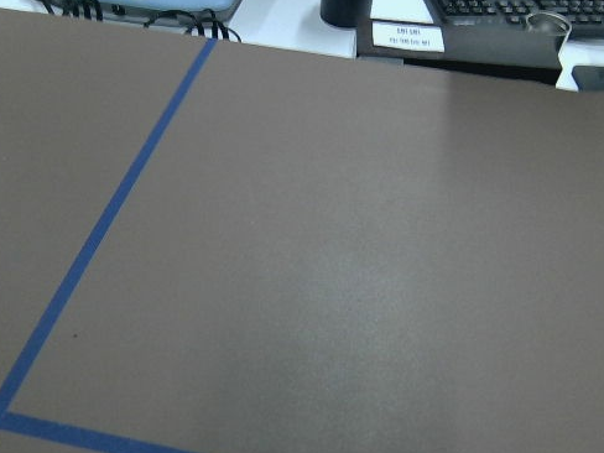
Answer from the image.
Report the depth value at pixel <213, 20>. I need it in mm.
Roughly 733 mm.

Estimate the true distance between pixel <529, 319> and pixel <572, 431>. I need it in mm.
Roughly 73 mm.

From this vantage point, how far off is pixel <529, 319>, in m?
Roughly 0.368 m.

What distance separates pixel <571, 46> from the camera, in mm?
Roughly 784 mm.

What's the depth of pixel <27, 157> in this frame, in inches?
Roughly 17.4 in.

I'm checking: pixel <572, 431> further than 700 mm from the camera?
No.

